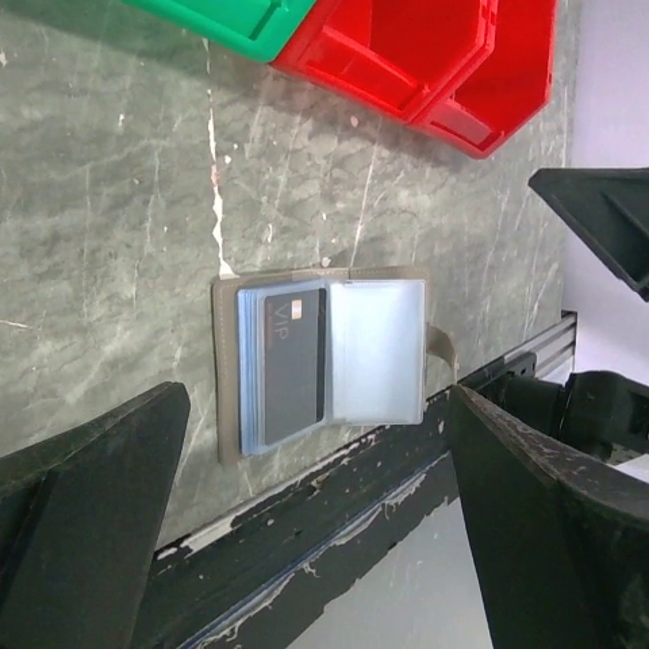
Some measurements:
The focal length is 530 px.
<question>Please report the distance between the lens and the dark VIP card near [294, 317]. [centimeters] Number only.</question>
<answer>30.5</answer>
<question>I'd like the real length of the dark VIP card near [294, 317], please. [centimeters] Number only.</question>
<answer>8.5</answer>
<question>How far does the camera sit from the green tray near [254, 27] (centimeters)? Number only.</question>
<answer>22.9</answer>
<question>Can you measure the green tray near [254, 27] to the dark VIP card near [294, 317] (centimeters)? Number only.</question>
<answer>14.7</answer>
